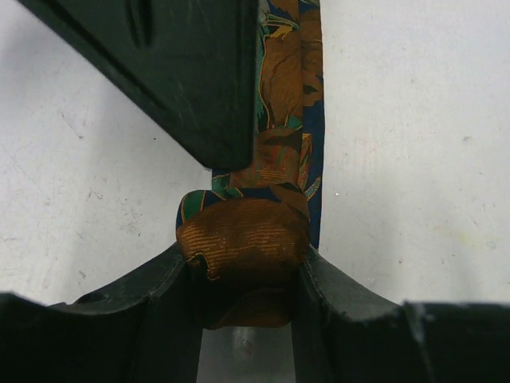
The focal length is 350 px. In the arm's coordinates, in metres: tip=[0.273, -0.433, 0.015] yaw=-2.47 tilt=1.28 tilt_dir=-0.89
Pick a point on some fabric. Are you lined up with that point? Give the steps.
Fabric: pixel (249, 223)
Spot straight below the gripper: (248, 235)
Gap right in the picture ≈ 0.003 m
Gap up in the picture ≈ -0.010 m (measured in the arm's xy plane; from this camera angle, the point appears above the landing spot)
Picture right, in the arm's axes = (cos(yaw), sin(yaw)) = (cos(-2.47), sin(-2.47)) = (-0.783, -0.622)
Picture up, in the arm's axes = (-sin(yaw), cos(yaw)) = (0.622, -0.783)
Move = gap right × picture right + gap up × picture up = 0.003 × (-0.783, -0.622) + (-0.010) × (0.622, -0.783) = (-0.009, 0.006) m
New position = tip + move = (0.273, -0.433) + (-0.009, 0.006) = (0.264, -0.427) m
Length of the move = √((-0.009)² + 0.006²) = 0.011 m
Lined up (within 0.02 m)? 0.011 < 0.02, so yes
